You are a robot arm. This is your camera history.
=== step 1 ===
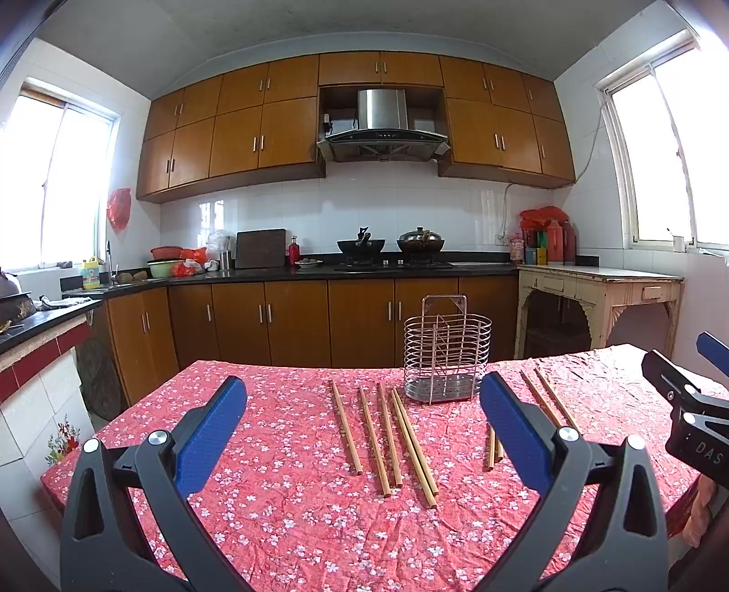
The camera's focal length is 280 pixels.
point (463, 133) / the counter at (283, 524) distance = 2.09 m.
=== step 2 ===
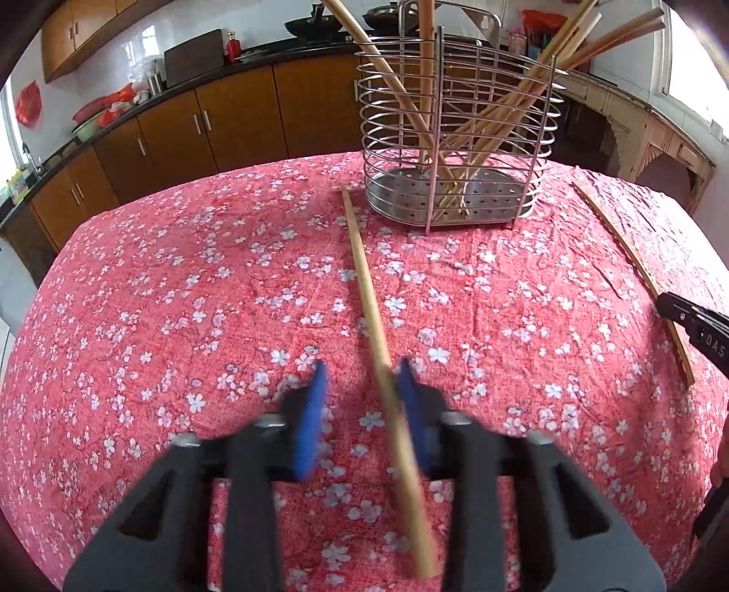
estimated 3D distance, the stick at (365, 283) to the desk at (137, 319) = 0.17 m.
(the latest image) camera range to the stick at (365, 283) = 0.16 m.
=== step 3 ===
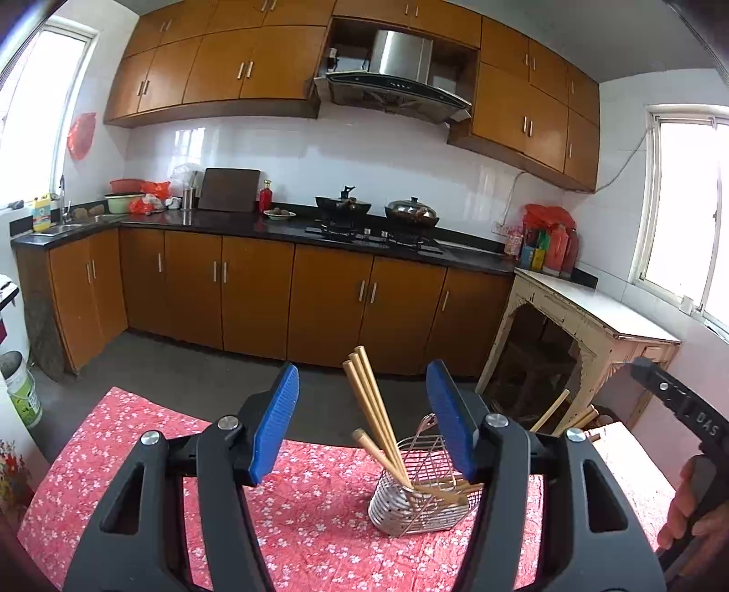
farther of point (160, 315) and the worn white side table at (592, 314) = Point (160, 315).
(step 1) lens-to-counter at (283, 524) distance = 0.19 m.
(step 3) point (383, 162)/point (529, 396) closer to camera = Point (529, 396).
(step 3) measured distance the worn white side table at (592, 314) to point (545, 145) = 1.21 m.
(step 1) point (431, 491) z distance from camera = 0.24 m.
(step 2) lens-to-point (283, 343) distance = 0.14 m.
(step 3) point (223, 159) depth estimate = 1.60 m.
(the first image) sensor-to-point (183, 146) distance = 1.63 m.
